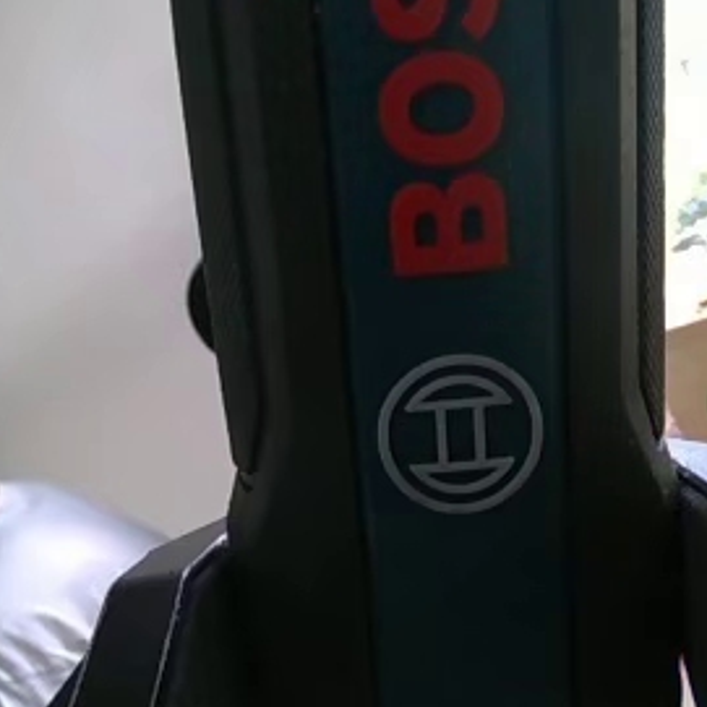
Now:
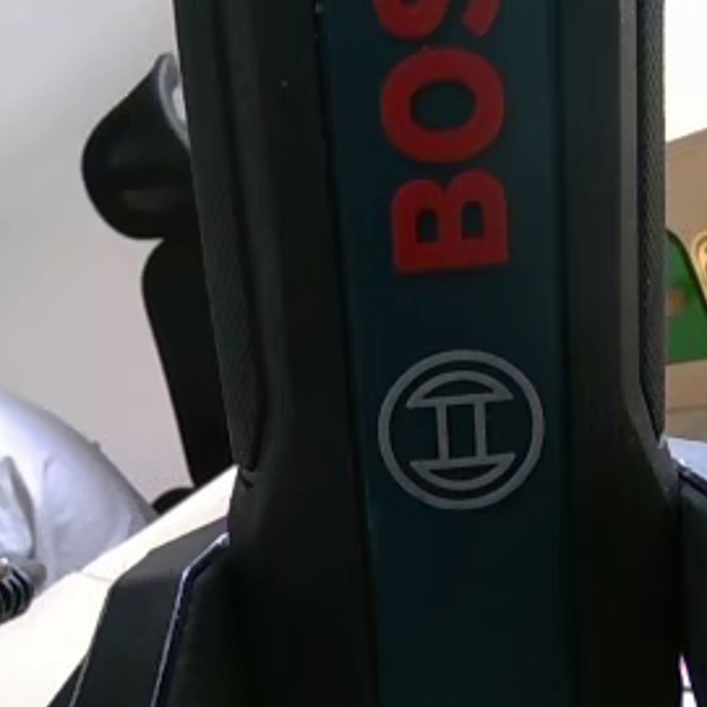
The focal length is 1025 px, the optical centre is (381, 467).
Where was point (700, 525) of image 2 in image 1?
on the gripper
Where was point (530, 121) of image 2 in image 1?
on the gripper
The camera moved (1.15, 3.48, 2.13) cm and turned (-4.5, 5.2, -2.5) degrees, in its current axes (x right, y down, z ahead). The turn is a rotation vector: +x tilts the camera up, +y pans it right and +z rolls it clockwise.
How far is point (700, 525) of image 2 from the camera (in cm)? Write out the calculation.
In image 1: it moves with the camera, so can't triangulate
Depth by eye ≈ 7.8 cm
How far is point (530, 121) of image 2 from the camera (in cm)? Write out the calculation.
In image 1: it moves with the camera, so can't triangulate
Depth by eye ≈ 6.5 cm
